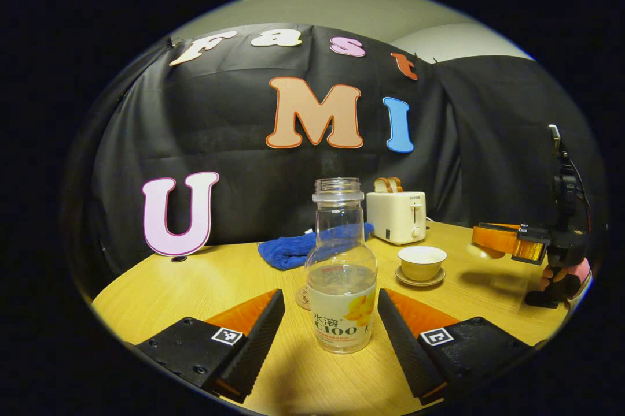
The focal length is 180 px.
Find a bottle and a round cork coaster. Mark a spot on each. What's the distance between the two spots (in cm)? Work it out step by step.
Bottle: pixel (339, 262), depth ≈ 11.9 cm
Round cork coaster: pixel (301, 296), depth ≈ 25.2 cm
Offset across the image ≈ 12.1 cm
Depth offset = 25.2 - 11.9 = 13.3 cm
Total distance = √(offset across the image² + depth offset²) = √(12.1² + 13.3²) = 18.0 cm
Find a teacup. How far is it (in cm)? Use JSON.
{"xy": [422, 257], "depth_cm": 29.0}
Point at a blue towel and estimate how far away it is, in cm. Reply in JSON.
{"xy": [285, 250], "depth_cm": 40.2}
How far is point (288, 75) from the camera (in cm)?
49.5
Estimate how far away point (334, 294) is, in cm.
11.3
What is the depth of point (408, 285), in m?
0.27
